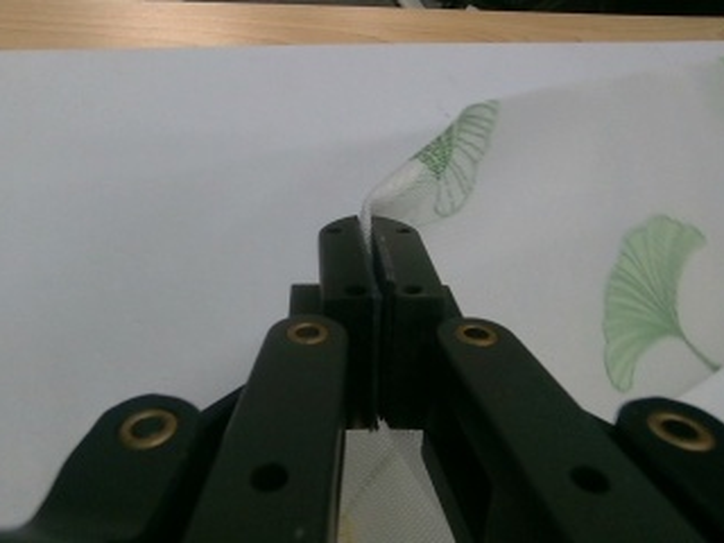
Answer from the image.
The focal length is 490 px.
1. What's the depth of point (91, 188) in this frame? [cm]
15.6 centimetres.
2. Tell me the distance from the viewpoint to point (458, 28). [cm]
30.5 centimetres.
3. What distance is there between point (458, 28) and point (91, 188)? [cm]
24.2 centimetres.
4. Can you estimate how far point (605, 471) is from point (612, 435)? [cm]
1.3 centimetres.
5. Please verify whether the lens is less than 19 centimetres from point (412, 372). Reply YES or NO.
YES.
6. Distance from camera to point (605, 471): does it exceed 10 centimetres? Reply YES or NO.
NO.
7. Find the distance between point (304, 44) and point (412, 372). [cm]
21.0 centimetres.
